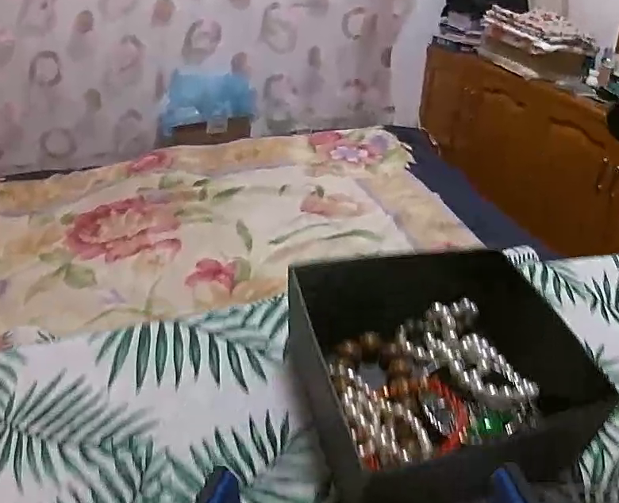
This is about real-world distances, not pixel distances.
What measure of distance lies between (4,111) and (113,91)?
46.5cm

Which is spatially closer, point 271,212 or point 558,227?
point 271,212

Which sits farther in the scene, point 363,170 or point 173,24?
point 173,24

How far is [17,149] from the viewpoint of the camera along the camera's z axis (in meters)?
1.728

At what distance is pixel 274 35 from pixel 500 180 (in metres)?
1.075

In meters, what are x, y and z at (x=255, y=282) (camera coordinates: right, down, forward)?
(-0.090, 0.050, 0.820)

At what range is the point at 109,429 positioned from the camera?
22.9cm

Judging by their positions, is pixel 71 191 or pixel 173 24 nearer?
pixel 71 191

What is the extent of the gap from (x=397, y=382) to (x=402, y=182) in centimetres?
102.4

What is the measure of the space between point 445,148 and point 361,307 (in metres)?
1.978

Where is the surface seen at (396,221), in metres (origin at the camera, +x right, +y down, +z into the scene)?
(0.182, -0.065, 1.025)

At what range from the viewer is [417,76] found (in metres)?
2.152

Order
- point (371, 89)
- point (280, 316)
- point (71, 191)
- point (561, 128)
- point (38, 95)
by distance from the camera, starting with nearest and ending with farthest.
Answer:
point (280, 316)
point (71, 191)
point (561, 128)
point (38, 95)
point (371, 89)

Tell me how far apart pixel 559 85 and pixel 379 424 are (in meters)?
1.640

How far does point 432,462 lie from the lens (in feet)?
0.516

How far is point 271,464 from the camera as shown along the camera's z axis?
21.5cm

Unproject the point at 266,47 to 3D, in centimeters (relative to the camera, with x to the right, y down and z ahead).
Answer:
(-19.3, -85.2, 189.9)

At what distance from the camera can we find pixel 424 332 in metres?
0.280

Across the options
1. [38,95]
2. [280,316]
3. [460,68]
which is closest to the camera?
[280,316]

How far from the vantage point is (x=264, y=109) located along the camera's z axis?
2.011 m

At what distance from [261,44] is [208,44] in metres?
0.214

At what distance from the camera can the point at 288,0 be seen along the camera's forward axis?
1.820 metres

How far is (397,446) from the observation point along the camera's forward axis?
0.658 ft
